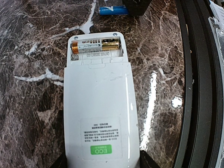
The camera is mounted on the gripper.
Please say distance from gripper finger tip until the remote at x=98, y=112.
Roughly 38 mm.
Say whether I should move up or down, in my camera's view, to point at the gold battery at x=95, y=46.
Shift up, then it points at the gold battery at x=95, y=46.
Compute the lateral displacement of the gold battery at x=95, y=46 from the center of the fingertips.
Estimate: 8 mm left.
